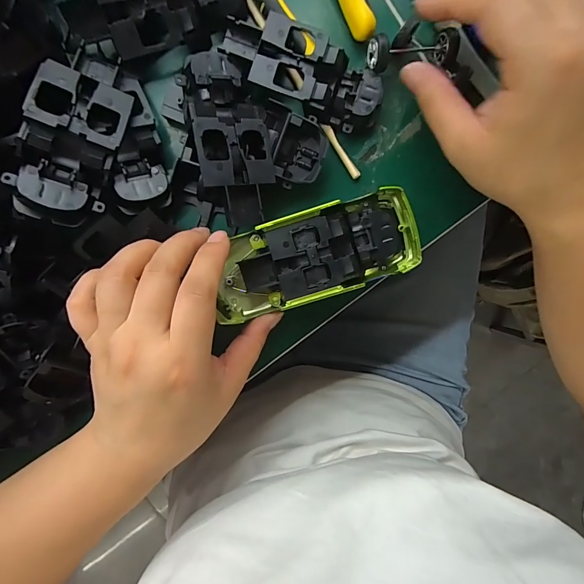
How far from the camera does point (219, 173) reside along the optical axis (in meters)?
0.198

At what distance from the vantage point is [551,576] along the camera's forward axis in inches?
6.72

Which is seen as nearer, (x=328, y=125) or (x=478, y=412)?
(x=328, y=125)

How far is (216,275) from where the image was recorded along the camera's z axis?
17.6 cm

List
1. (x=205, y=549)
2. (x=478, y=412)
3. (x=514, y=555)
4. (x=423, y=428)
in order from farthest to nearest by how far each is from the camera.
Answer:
(x=478, y=412)
(x=423, y=428)
(x=205, y=549)
(x=514, y=555)

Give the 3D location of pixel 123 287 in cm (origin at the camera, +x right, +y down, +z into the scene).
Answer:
(-8.4, -0.2, 17.7)

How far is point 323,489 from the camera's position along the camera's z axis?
0.769 feet

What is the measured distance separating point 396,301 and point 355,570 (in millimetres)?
292

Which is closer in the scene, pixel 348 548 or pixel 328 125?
pixel 348 548

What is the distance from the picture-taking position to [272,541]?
209 mm

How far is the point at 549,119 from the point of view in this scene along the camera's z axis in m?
0.164

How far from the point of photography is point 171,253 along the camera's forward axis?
0.609 ft

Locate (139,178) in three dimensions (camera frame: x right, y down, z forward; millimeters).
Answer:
(-90, -67, 209)

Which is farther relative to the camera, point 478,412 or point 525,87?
point 478,412

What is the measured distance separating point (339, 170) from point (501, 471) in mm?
1168

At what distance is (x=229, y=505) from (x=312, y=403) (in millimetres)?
119

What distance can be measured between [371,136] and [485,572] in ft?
0.855

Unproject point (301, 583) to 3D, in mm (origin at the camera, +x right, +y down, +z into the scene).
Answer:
(5, 156, 187)

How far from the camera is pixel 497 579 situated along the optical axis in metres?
0.175

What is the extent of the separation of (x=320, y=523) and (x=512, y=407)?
1.034 metres

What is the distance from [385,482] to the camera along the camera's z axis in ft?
0.755

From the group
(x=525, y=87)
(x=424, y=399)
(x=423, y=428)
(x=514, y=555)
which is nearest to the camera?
(x=525, y=87)

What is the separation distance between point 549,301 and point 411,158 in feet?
0.482
